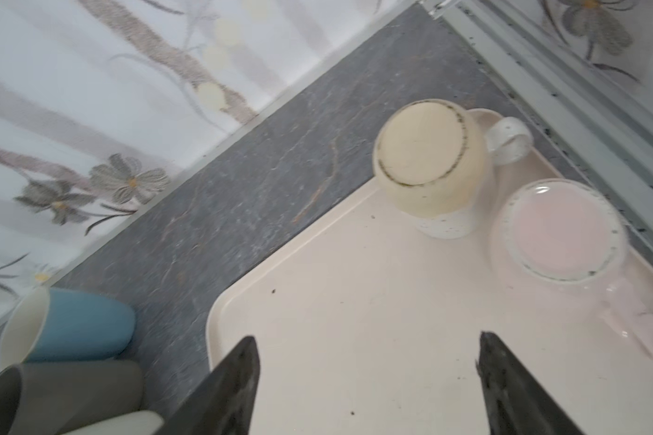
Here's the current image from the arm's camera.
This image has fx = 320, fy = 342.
In the wrist camera image, what side-to-side and up-down translation aligns the tool tip with the grey mug located at (43, 399)?
=> 30.4 cm to the left, 22.6 cm down
side-to-side offset of the pink mug located at (560, 248) from fingertips
=> 10.0 cm to the right
Sideways adjustment for the blue mug located at (65, 326)?
=> 33.3 cm to the left
